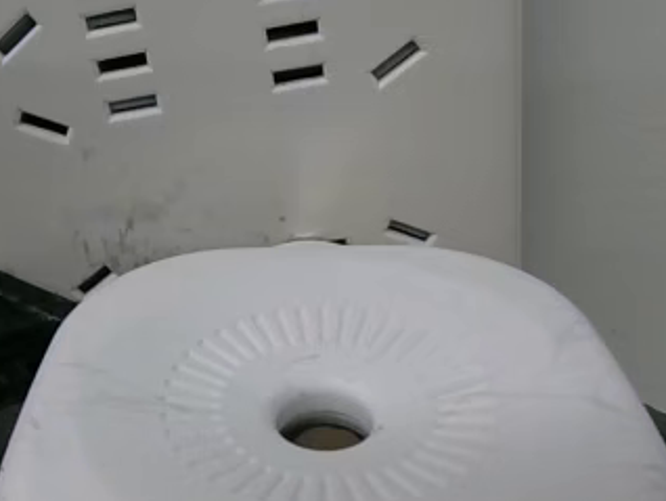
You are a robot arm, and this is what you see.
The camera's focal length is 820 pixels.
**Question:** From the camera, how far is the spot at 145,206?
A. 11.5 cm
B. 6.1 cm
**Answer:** A.

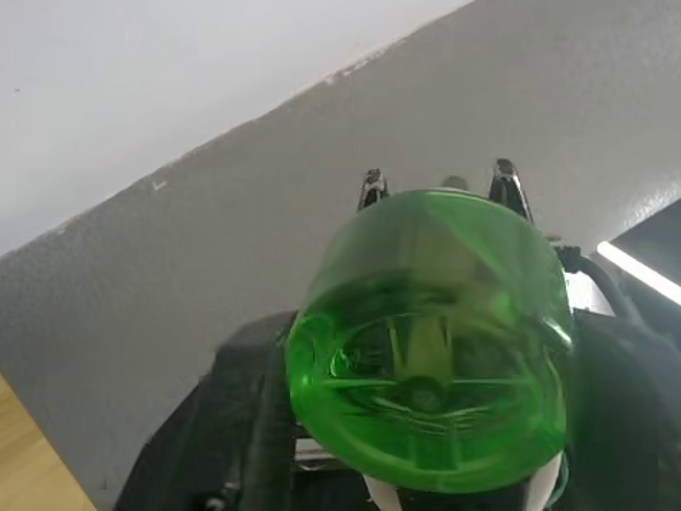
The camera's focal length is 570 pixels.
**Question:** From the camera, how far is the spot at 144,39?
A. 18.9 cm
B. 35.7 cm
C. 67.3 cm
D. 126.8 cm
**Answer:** B.

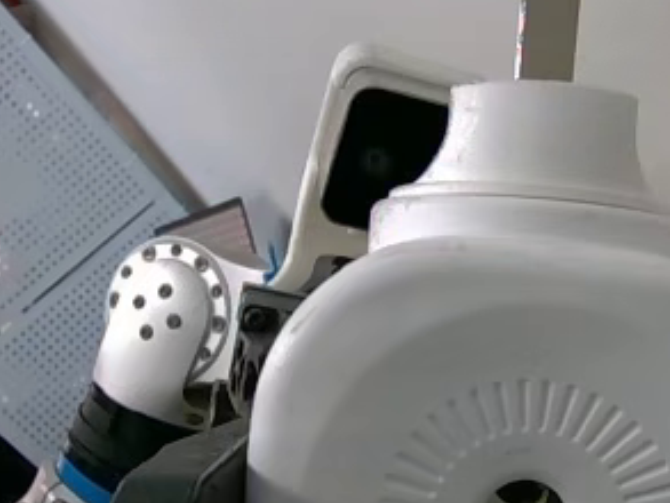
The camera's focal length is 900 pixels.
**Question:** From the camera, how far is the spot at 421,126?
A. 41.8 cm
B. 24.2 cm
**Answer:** B.

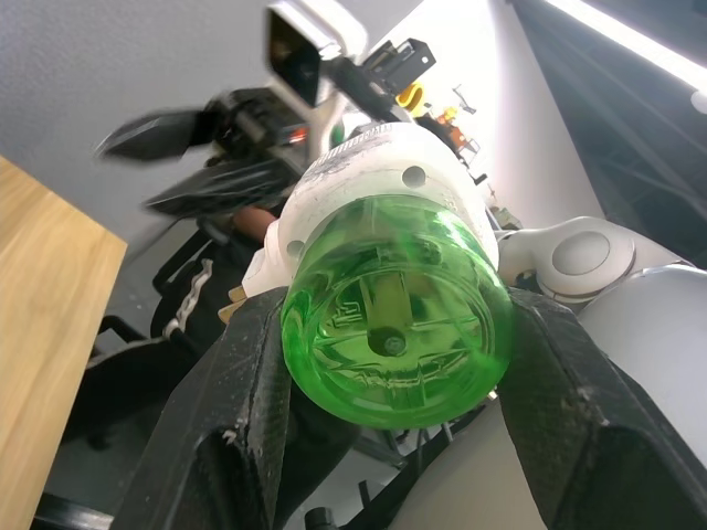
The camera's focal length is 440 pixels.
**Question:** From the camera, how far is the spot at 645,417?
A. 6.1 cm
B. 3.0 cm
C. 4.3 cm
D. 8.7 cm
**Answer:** A.

